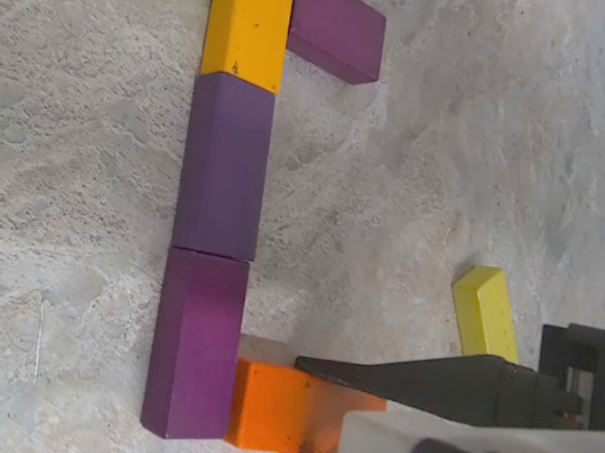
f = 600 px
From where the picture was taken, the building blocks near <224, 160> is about 8.4 in away.
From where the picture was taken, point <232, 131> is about 8.5 in away.
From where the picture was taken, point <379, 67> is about 10.9 in away.
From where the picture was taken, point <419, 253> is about 13.1 in away.
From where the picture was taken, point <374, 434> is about 6.5 in away.
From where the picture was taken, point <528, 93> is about 16.5 in away.
